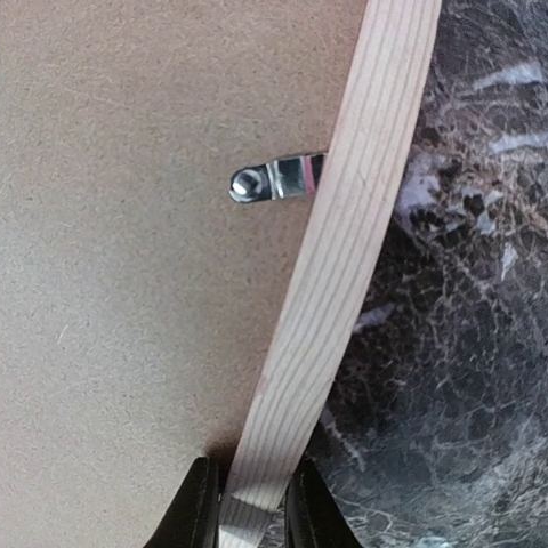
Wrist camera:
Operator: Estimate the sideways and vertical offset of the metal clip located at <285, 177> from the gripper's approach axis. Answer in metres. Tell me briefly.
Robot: Go 0.007 m to the right and 0.071 m up.
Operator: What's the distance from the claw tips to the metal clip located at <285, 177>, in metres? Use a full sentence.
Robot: The metal clip located at <285, 177> sits 0.074 m from the gripper's fingertips.
